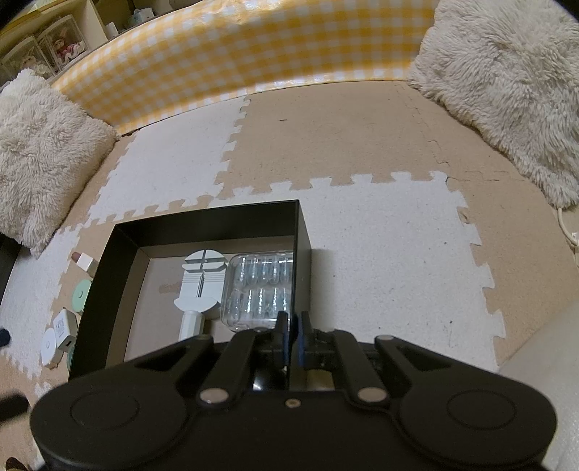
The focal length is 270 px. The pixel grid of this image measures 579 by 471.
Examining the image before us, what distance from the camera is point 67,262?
336mm

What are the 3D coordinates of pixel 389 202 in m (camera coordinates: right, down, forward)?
(0.100, -0.052, 0.270)

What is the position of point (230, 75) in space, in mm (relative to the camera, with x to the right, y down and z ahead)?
(-127, -346, 438)

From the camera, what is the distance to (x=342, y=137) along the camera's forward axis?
34.4 cm

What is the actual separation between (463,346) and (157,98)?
67.4 cm

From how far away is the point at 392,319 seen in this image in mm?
207

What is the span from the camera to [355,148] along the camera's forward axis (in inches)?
12.82

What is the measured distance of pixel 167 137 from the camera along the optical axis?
18.13 inches

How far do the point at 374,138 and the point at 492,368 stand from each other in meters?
0.305

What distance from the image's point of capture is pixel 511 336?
0.172 meters

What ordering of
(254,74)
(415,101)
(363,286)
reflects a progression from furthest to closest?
(254,74), (415,101), (363,286)

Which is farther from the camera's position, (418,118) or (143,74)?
(143,74)

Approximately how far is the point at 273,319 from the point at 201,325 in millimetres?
63

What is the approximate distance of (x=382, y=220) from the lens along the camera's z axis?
0.260 m

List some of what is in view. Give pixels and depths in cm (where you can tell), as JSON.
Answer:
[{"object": "white-and-brown block", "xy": [83, 260], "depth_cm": 28.1}, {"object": "yellow checked bumper", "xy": [235, 50], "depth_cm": 38.0}, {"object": "mint round case", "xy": [80, 295], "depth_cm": 27.4}, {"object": "black open box", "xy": [119, 275], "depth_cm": 24.1}, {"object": "clear blister pack", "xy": [261, 290]}]

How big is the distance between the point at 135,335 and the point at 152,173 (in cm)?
28.2

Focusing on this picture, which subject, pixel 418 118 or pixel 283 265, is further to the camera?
pixel 418 118

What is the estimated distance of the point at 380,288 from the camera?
8.82 inches
